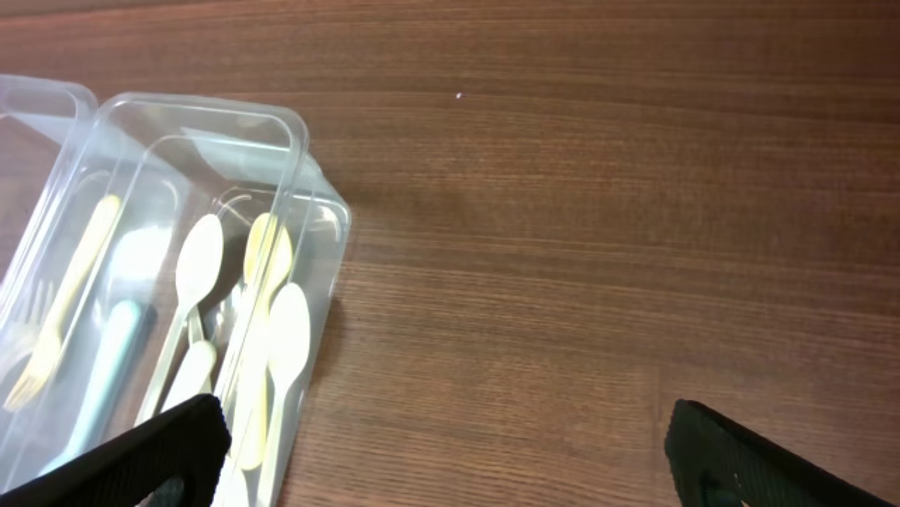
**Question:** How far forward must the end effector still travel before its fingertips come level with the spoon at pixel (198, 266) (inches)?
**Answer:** about 7.8 in

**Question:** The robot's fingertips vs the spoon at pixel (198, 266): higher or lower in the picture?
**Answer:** lower

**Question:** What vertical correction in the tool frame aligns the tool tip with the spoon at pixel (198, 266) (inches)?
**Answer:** down: 2.5 in

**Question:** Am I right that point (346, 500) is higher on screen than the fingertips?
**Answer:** no

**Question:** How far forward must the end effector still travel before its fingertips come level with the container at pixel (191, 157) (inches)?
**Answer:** about 8.8 in

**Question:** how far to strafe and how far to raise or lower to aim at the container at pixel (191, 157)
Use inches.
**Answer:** left: 6.6 in; up: 0.2 in

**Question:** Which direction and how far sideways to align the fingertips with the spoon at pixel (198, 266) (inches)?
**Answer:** left: 6.6 in

